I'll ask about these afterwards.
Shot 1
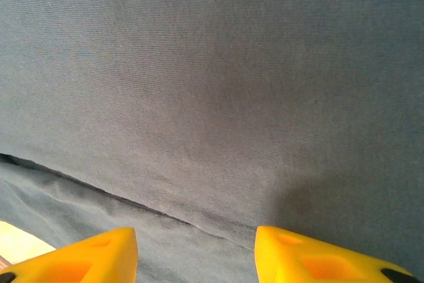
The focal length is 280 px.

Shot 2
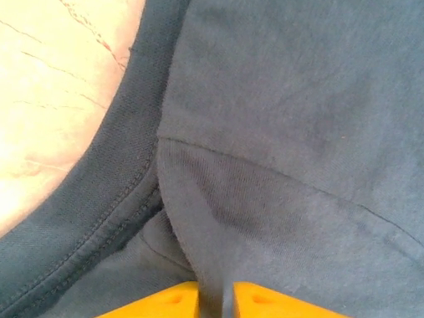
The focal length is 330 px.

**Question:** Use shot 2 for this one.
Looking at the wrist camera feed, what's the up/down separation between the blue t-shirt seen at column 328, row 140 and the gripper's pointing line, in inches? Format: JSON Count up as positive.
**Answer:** {"up_in": 1.3}

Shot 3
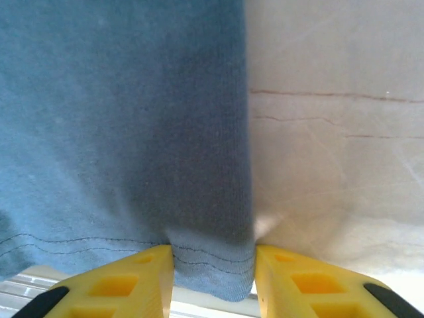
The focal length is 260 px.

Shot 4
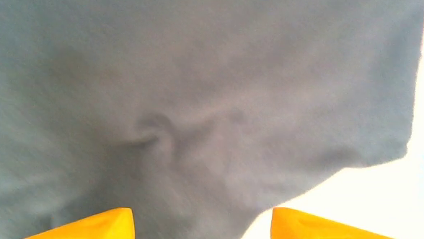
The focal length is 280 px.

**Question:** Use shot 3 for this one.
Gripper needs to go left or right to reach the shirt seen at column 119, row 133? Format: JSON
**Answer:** {"result": "left"}

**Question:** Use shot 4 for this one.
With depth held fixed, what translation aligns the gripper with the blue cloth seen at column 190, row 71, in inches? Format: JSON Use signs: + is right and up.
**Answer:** {"right_in": -0.2, "up_in": 1.4}

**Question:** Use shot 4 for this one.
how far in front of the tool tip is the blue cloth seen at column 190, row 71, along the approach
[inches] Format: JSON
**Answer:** {"result_in": 2.0}

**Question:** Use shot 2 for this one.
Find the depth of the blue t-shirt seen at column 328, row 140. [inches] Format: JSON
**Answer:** {"result_in": 4.4}

